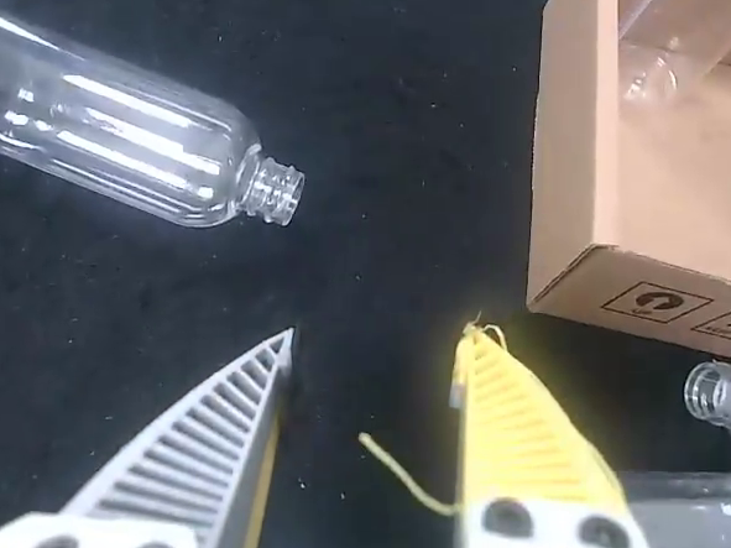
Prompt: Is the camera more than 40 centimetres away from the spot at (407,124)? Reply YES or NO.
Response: NO.

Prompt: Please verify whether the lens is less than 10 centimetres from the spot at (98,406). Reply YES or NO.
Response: NO.

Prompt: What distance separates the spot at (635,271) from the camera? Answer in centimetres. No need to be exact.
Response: About 16 centimetres.

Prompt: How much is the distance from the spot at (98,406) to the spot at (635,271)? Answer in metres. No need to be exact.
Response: About 0.16 metres.

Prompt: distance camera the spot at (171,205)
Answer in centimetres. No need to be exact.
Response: About 19 centimetres.

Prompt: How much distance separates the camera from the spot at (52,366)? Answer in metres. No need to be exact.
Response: About 0.17 metres.

